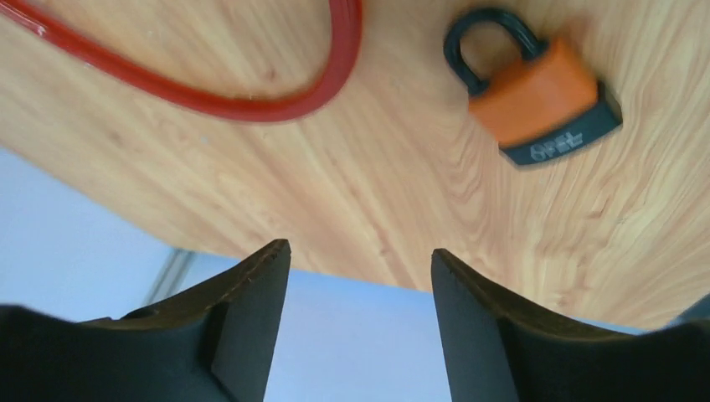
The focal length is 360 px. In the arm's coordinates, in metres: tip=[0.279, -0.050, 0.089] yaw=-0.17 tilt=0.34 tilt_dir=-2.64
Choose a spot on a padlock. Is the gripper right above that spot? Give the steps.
Padlock: pixel (543, 105)
Spot straight below the gripper: (405, 105)
Error right in the image ~ 0.053 m
Error up in the image ~ 0.040 m
Image right, in the arm's axes = (cos(yaw), sin(yaw)) = (cos(-0.17), sin(-0.17)) = (0.986, -0.169)
Image up, in the arm's axes = (-sin(yaw), cos(yaw)) = (0.169, 0.986)
Move = error right * image right + error up * image up = 0.053 * (0.986, -0.169) + 0.040 * (0.169, 0.986) = (0.059, 0.030) m
Target = tip + move = (0.279, -0.050) + (0.059, 0.030) = (0.338, -0.020) m
Distance to move = sqrt(0.059**2 + 0.030**2) = 0.066 m
Lined up (within 0.02 m)? 0.066 >= 0.02, so no
